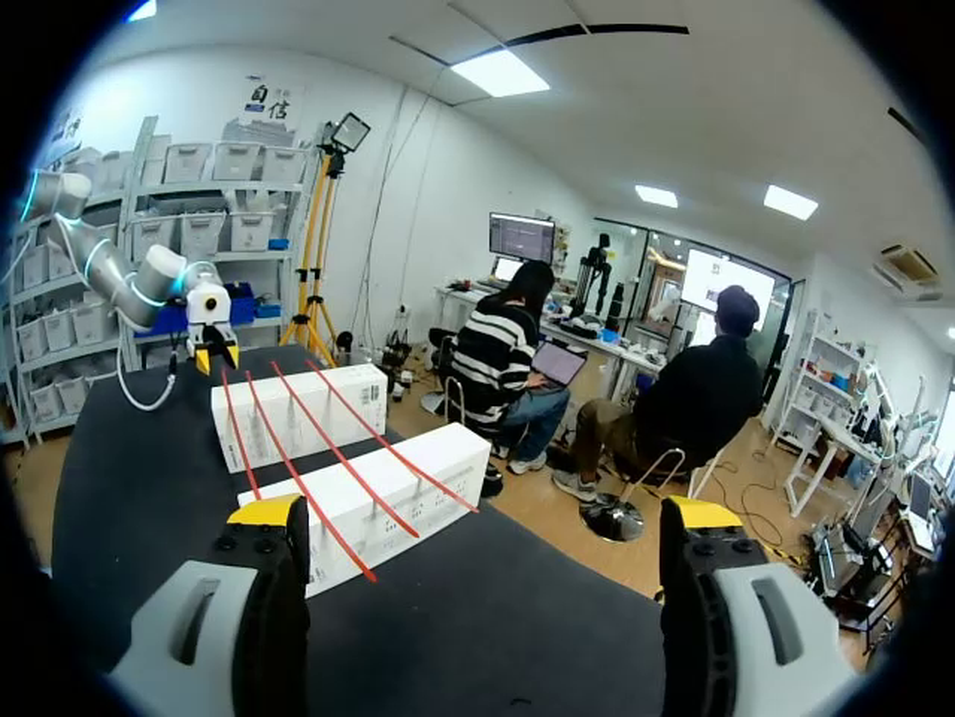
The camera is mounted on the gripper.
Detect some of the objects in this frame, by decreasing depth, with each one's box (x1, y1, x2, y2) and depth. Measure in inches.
computer monitor: [489, 212, 555, 264], 93.7 in
white desk: [436, 287, 664, 400], 63.8 in
white storage bin: [231, 212, 273, 251], 52.0 in
white storage bin: [263, 146, 306, 184], 51.0 in
white box: [210, 364, 386, 472], 17.8 in
white box: [261, 423, 491, 598], 13.0 in

